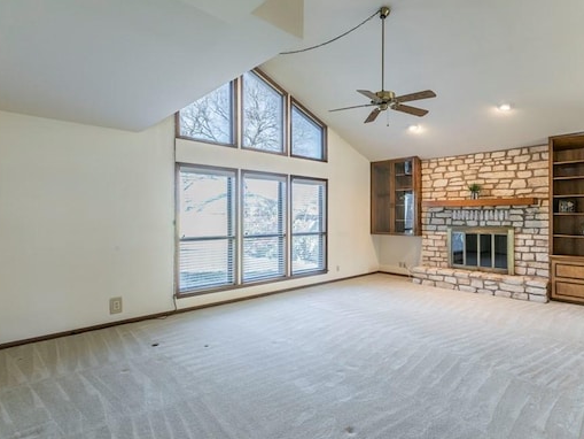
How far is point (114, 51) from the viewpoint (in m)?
2.41

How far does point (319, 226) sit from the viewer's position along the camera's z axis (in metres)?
6.84

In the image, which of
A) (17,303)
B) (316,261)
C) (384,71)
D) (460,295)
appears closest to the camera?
(17,303)

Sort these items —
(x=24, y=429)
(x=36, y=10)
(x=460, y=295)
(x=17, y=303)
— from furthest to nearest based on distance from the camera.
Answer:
(x=460, y=295), (x=17, y=303), (x=24, y=429), (x=36, y=10)

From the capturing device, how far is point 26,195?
389cm

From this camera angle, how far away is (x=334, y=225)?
23.1ft

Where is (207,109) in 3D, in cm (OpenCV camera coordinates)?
(-125, -163, 531)

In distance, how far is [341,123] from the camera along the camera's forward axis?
6.65 metres

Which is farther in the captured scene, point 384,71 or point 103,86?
point 384,71

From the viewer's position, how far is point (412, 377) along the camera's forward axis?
286 cm

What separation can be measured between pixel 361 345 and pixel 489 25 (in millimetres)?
3649

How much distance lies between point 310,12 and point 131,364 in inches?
165

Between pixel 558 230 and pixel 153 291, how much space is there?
644cm

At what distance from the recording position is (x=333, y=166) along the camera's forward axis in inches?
276

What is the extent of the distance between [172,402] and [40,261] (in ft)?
8.10

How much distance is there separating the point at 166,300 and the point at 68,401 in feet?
7.24

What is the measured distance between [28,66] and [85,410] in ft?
8.19

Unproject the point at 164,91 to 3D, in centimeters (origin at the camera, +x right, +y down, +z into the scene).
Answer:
(-111, -112, 315)

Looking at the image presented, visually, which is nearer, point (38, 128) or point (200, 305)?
point (38, 128)

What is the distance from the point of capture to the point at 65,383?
2945 millimetres

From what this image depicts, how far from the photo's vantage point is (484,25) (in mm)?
3612

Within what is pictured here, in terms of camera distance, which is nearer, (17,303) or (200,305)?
(17,303)

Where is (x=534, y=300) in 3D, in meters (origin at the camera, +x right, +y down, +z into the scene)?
(3.86, 1.29, 5.27)
